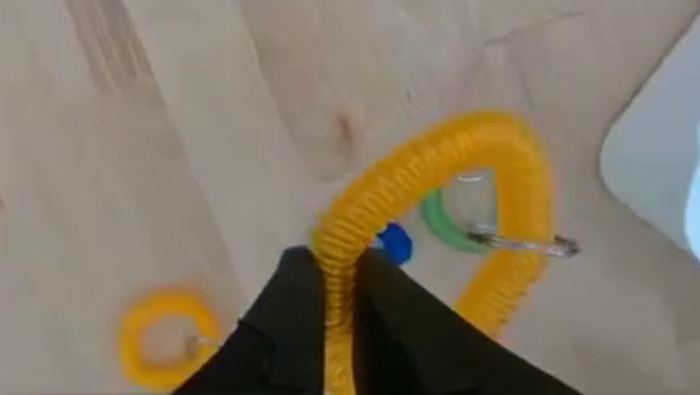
Question: Pick the farther one: the orange coil at (521, 182) or the spot at (465, 231). Format: JSON
Answer: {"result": "spot at (465, 231)"}

Question: Where along the depth axis is the spot at (150, 299), counting from the camera (cm)? Format: JSON
Answer: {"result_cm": 28.6}

Question: Report the point-to-point distance between the spot at (659, 382) and the orange coil at (521, 182). (Unit: cm) Format: JSON
Answer: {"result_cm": 26.6}

Question: If I drew a straight line from the spot at (78, 186) to the spot at (465, 231), how long would it be (cm)? Format: JSON
Answer: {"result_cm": 18.1}

Question: Determine whether the spot at (680, 199) is positioned at a distance of less than 40cm from the camera. Format: JSON
Answer: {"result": true}

Question: Measure the straight-line distance from the spot at (680, 199) to the spot at (150, 299). (Unit: cm) Format: JSON
Answer: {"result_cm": 22.5}

Question: how far away is the spot at (78, 186) from the camera in this shot
(Unit: cm) Format: JSON
Answer: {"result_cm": 26.9}

